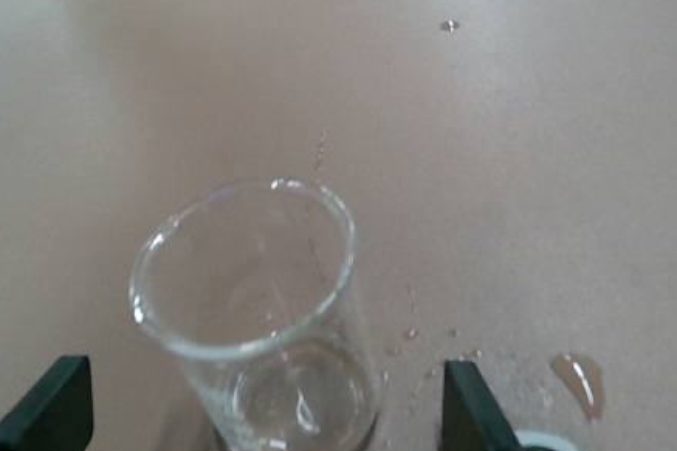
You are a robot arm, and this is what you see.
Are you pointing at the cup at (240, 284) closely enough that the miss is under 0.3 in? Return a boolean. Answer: False
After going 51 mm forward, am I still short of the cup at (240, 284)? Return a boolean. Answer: False
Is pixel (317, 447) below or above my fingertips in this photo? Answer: Below
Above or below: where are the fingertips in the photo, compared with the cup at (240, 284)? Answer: Below
